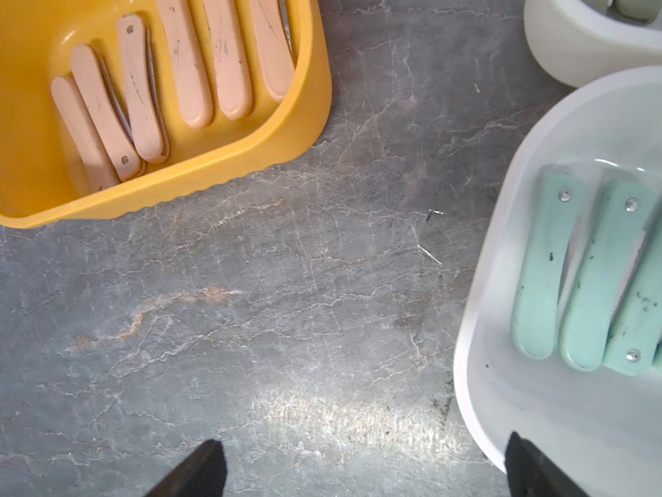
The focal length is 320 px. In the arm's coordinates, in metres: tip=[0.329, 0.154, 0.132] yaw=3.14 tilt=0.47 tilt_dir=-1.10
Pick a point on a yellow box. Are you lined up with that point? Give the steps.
Yellow box: at (5, 39)
Going straight down, the gripper lands at: (403, 351)
Error right in the image ≈ -0.285 m
Error up in the image ≈ 0.202 m
Image right, in the arm's axes = (cos(yaw), sin(yaw)) = (cos(3.14), sin(3.14)) = (-1.000, 0.002)
Image up, in the arm's axes = (-sin(yaw), cos(yaw)) = (-0.002, -1.000)
Move = error right * image right + error up * image up = -0.285 * (-1.000, 0.002) + 0.202 * (-0.002, -1.000) = (0.285, -0.203) m
New position = tip + move = (0.329, 0.154) + (0.285, -0.203) = (0.614, -0.049) m
Length of the move = sqrt(0.285^2 + (-0.203)^2) = 0.350 m
Lined up (within 0.02 m)? 0.350 >= 0.02, so no
